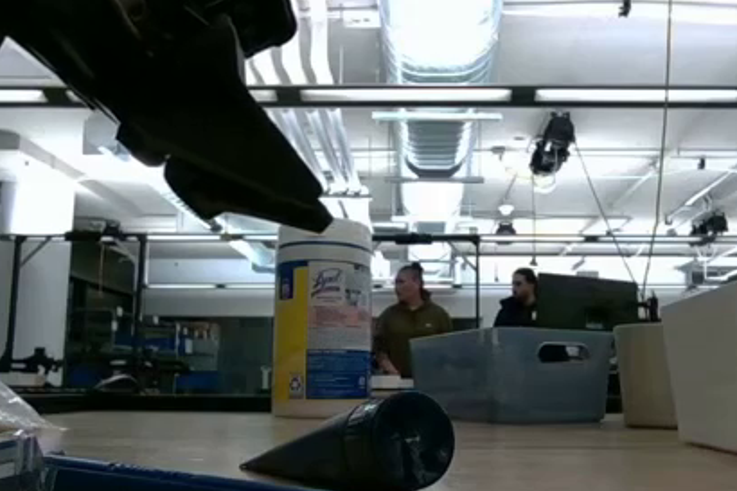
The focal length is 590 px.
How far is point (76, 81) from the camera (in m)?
0.276
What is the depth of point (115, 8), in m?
0.221
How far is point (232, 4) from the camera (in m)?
0.286
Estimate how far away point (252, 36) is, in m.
0.312
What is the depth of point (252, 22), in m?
0.303
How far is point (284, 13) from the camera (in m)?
0.313
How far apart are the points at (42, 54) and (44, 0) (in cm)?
10.3
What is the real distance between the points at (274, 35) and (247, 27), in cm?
1.6
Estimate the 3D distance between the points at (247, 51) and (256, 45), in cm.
0.6
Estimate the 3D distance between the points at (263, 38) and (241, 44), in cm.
1.2
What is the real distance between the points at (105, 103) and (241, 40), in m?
0.082
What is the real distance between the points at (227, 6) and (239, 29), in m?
0.018
